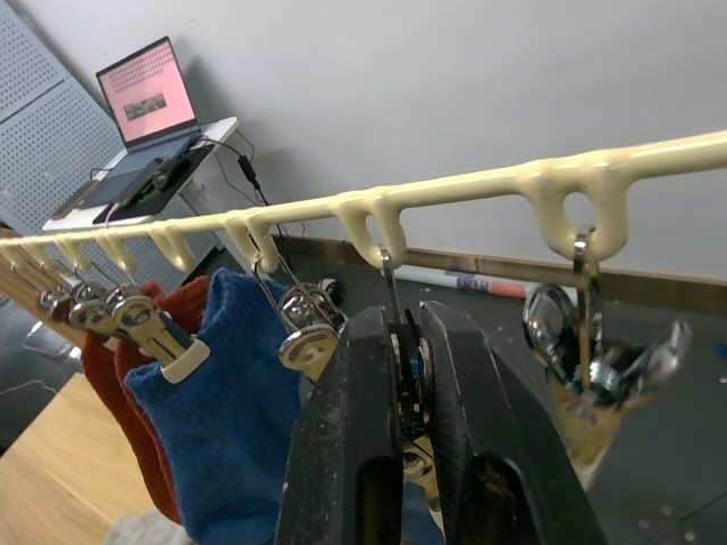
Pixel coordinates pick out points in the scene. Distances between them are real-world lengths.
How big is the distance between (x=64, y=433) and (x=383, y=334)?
585 mm

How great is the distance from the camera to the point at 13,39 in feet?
4.508

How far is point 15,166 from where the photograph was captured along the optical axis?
143.3 cm

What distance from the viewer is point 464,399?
0.066m

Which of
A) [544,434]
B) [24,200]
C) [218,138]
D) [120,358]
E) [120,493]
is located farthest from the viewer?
[24,200]

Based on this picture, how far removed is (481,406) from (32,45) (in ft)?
6.135

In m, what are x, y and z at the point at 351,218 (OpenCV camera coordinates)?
(-0.003, -0.013, 0.109)

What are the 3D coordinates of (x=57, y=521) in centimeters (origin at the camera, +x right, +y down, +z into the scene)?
(-29.5, 24.0, 43.0)

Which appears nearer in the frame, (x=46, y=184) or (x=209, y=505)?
(x=209, y=505)

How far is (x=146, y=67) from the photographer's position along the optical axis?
1.168 metres

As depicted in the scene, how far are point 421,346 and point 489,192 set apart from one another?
0.114 feet

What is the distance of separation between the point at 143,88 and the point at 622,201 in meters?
1.384

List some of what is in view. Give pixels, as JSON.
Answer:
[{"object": "clip", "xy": [402, 354]}]

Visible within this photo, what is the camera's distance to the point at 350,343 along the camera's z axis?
7.9cm

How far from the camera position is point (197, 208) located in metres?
1.113

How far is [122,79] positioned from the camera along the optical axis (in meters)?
1.239

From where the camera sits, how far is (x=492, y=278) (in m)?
1.211

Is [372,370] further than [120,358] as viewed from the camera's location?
No
